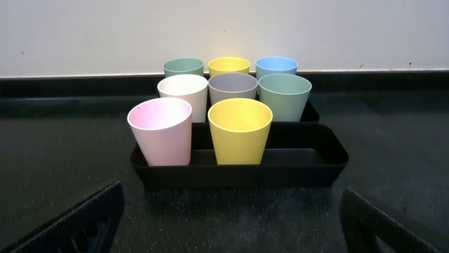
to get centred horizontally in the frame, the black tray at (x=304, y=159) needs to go left.
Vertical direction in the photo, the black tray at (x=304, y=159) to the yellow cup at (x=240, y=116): up.
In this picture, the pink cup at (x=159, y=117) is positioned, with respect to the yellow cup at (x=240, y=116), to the left.
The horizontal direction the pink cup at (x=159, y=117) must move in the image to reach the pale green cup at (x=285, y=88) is right.
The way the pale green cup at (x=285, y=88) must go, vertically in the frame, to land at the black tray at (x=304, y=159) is down.
